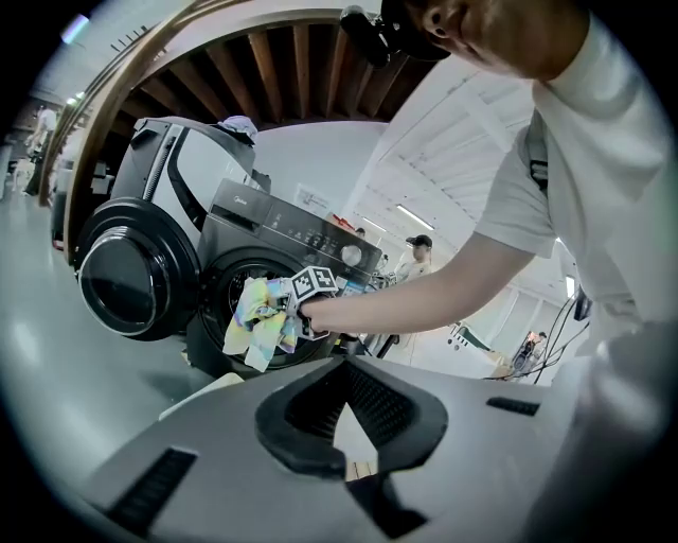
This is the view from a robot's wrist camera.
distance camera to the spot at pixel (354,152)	161.5 cm.
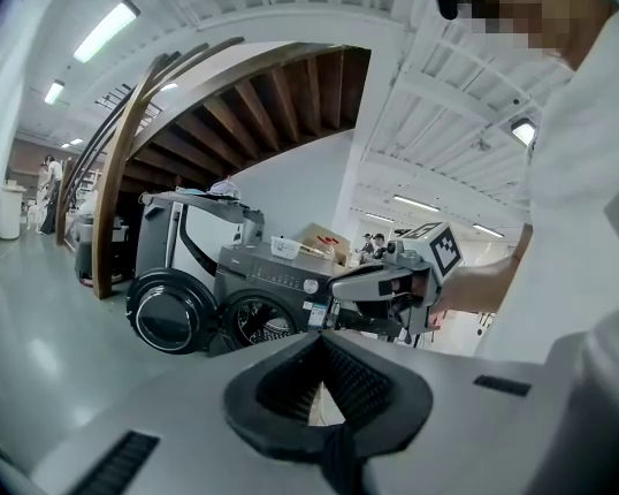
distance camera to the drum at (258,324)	121.5 cm.
